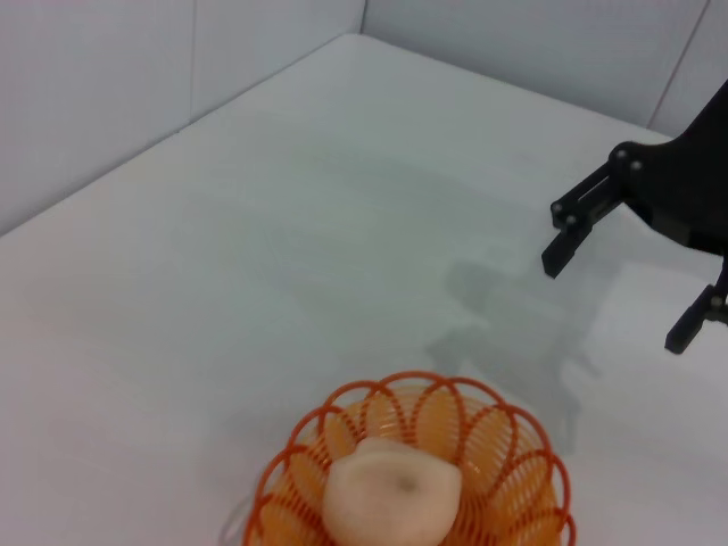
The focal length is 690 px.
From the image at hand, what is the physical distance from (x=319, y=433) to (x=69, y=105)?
0.30 metres

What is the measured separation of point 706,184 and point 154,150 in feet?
1.43

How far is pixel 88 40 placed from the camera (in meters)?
0.47

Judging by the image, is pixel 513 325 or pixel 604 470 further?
pixel 513 325

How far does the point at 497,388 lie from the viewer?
442mm

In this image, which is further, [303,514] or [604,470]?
[604,470]

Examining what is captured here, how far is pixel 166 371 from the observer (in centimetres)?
40.2

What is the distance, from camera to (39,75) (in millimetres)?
445

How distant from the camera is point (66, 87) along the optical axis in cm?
47.3

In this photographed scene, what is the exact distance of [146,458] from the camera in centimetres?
35.5

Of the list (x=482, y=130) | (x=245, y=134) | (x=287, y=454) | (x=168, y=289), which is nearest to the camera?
(x=287, y=454)

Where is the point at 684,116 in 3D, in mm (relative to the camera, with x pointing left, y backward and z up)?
(-390, -833, 190)

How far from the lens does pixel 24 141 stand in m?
0.46

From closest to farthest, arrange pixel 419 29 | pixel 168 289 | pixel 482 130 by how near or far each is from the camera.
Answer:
1. pixel 168 289
2. pixel 482 130
3. pixel 419 29

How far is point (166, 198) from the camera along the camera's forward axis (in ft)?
1.75

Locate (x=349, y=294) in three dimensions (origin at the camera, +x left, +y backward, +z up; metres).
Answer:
(0.005, -0.487, -0.013)

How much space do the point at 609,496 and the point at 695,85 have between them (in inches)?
23.51

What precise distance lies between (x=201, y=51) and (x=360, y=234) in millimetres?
219

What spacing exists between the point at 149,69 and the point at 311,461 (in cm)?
36.0

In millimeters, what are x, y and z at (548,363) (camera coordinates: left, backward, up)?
(-130, -470, -59)

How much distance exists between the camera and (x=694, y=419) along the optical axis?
453mm

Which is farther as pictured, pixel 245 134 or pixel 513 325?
pixel 245 134

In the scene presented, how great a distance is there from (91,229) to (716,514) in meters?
0.43
